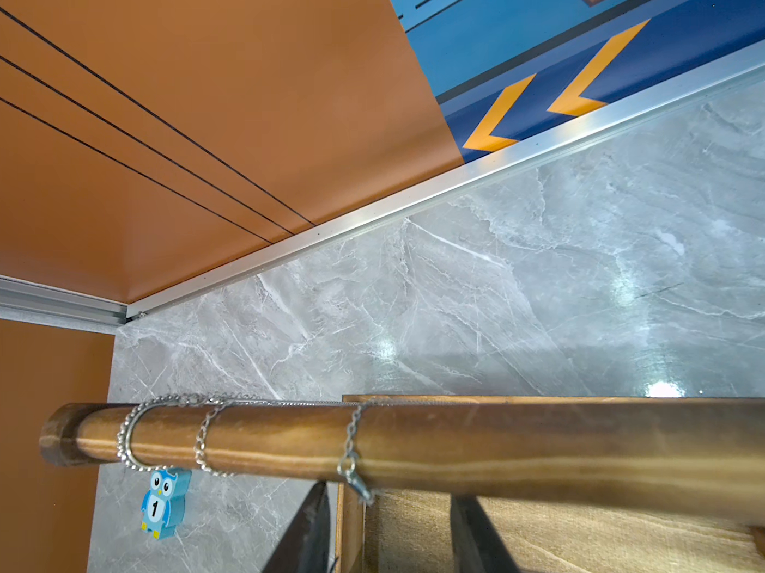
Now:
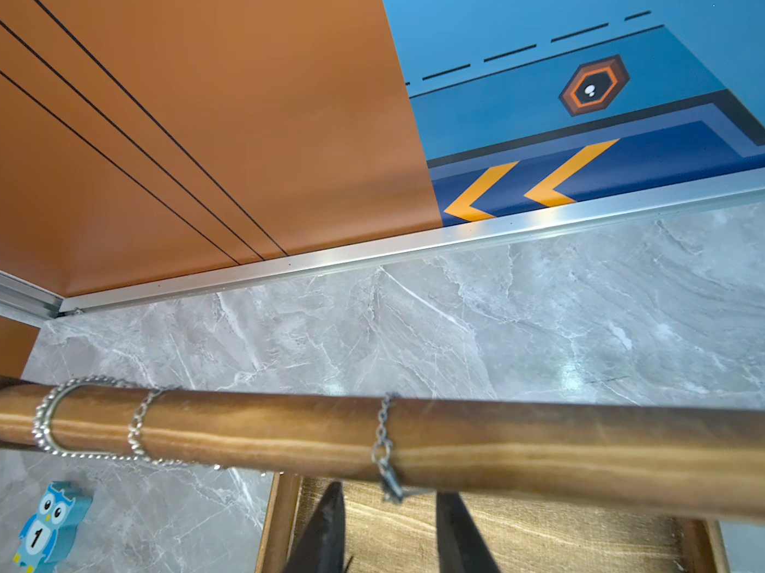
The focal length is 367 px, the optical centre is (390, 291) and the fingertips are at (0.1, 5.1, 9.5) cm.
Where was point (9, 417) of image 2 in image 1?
[98, 442]
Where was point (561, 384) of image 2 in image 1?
[609, 303]
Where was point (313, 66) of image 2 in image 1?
[298, 23]
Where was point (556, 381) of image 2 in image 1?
[603, 301]
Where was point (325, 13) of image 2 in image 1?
out of view
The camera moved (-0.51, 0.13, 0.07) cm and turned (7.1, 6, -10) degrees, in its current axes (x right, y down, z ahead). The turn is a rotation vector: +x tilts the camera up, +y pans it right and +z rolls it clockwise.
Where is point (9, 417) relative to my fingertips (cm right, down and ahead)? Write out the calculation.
Match in image 1: (98, 442)
Lens distortion: small, but non-square pixels can throw off triangulation
Depth by eye ≈ 11.6 cm
Right of the camera ≈ -12.1 cm
Down from the camera ≈ 3.7 cm
Offset = (right, down, depth) − fingertips = (-12.1, 3.7, 11.6) − (0.1, 5.1, 9.5) = (-12.2, -1.4, 2.1) cm
Is that point where the fingertips would close? no
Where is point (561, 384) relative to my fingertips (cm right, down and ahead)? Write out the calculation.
Match in image 1: (609, 303)
Lens distortion: small
Corrected for the turn = (609, 303) rotated by (-7.1, -6, 10) degrees = (554, 380)
Parallax in x = 554 − 561 = -7 px, too small to triangulate
Depth by eye ≈ 30.1 cm
Right of the camera ≈ 14.1 cm
Down from the camera ≈ 7.1 cm
Offset = (right, down, depth) − fingertips = (14.1, 7.1, 30.1) − (0.1, 5.1, 9.5) = (14.0, 2.0, 20.6) cm
Is that point where the fingertips would close? no
